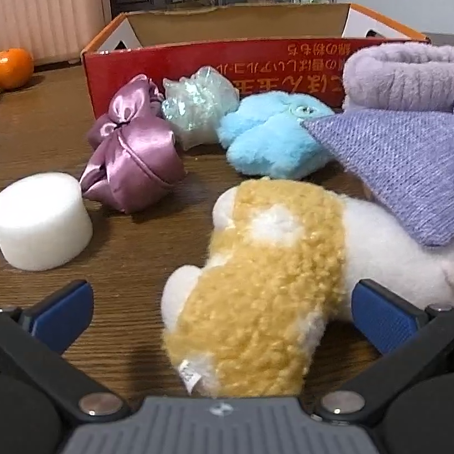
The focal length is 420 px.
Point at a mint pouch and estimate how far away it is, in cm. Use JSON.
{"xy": [199, 110], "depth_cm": 29.5}
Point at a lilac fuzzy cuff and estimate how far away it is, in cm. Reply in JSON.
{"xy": [409, 77], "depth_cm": 21.7}
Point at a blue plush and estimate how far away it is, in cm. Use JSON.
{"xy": [271, 138], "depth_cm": 26.6}
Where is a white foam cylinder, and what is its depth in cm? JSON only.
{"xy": [40, 221], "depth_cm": 20.4}
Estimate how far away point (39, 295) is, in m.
0.20
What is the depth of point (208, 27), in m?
0.54
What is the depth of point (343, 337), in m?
0.17
